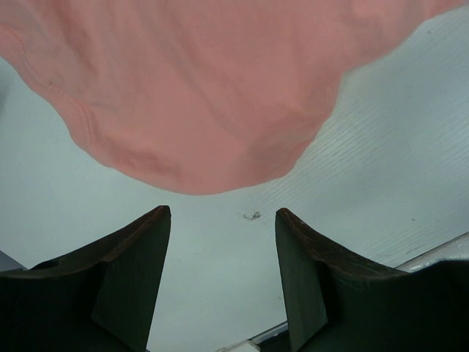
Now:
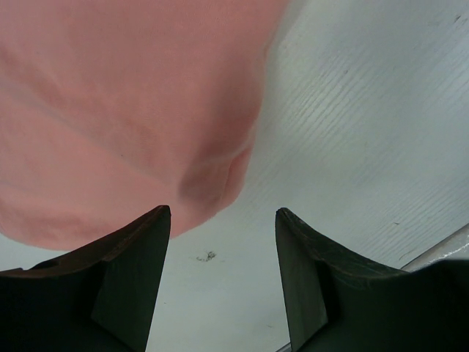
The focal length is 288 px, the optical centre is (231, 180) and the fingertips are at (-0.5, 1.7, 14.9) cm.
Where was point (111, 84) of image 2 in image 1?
[238, 61]
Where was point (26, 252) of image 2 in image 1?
[106, 173]
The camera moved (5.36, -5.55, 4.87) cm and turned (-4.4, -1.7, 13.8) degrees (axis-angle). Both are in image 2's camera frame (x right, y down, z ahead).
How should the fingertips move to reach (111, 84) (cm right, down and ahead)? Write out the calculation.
Match in image 1: (238, 61)
Lens distortion: small
Without the rotation = (238, 61) rotated by (4.4, 1.7, -13.8) degrees = (215, 35)
Parallax in x = 215 - 111 = 104 px
Pixels from centre = 215 - 231 = -16 px
Depth = (focal length · move right - pixels from centre · move ahead) / parallax = (288 · 5.36 - (-16) · 4.87) / 104 = (1543.68 - (-77.92)) / 104 = 1621.6 / 104 = 15.6 cm
Right of the camera = (x - centre x) · depth / focal length = (111 - 231) · 15.6 / 288 = -6.5 cm
Down from the camera = (y - centre y) · depth / focal length = (84 - 180) · 15.6 / 288 = -5.2 cm
From the fingertips = (right, down, depth) - fingertips = (-6.5, -5.2, 15.6) - (-0.5, 1.7, 14.9) = (-6.0, -6.9, 0.7) cm
Would the fingertips close on that exact spot? no
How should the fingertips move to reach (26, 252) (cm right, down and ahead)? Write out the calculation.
Match in image 1: (106, 173)
Lens distortion: small
Without the rotation = (106, 173) rotated by (4.4, 1.7, -13.8) degrees = (115, 180)
Parallax in x = 115 - 26 = 89 px
Pixels from centre = 115 - 231 = -116 px
Depth = (focal length · move right - pixels from centre · move ahead) / parallax = (288 · 5.36 - (-116) · 4.87) / 89 = (1543.68 - (-564.92)) / 89 = 2108.6 / 89 = 23.7 cm
Right of the camera ≈ -17.3 cm
Down from the camera ≈ 6.0 cm
From the fingertips = (right, down, depth) - fingertips = (-17.3, 6.0, 23.7) - (-0.5, 1.7, 14.9) = (-16.8, 4.3, 8.8) cm
Would the fingertips close on that exact spot? no
